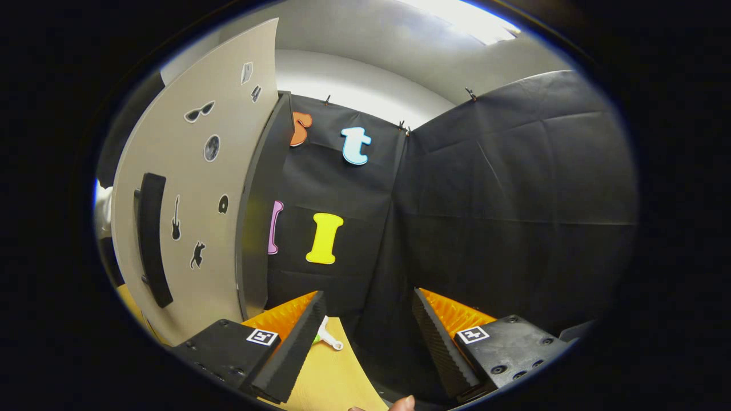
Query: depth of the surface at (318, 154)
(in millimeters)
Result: 963 mm
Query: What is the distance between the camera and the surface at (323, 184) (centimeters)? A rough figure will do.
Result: 98 cm
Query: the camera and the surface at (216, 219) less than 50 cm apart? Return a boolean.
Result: true
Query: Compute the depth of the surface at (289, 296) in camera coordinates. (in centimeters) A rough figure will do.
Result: 89 cm
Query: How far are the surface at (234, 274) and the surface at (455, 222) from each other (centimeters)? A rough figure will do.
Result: 81 cm
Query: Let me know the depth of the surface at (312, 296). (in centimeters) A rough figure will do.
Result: 13 cm
